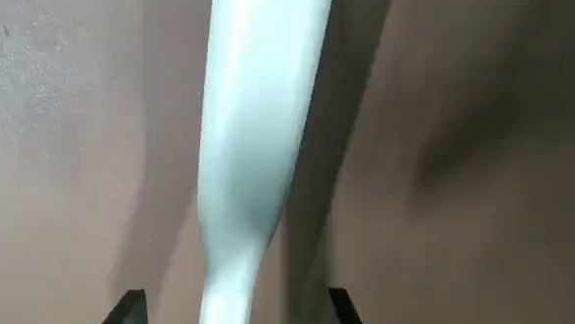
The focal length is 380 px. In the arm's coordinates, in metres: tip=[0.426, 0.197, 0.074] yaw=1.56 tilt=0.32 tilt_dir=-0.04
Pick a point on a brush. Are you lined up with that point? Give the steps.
Brush: at (260, 124)
Where the gripper would land: (240, 286)
Gap right in the image ≈ 0.009 m
Gap up in the image ≈ 0.070 m
Image right, in the arm's axes = (cos(yaw), sin(yaw)) = (cos(1.56), sin(1.56)) = (0.011, 1.000)
Image up, in the arm's axes = (-sin(yaw), cos(yaw)) = (-1.000, 0.011)
Move = gap right × image right + gap up × image up = 0.009 × (0.011, 1.000) + 0.070 × (-1.000, 0.011) = (-0.070, 0.010) m
Target = tip + move = (0.426, 0.197) + (-0.070, 0.010) = (0.356, 0.207) m
Distance to move = √((-0.070)² + 0.010²) = 0.071 m
Lined up (within 0.02 m)? 0.071 ≥ 0.02, so no
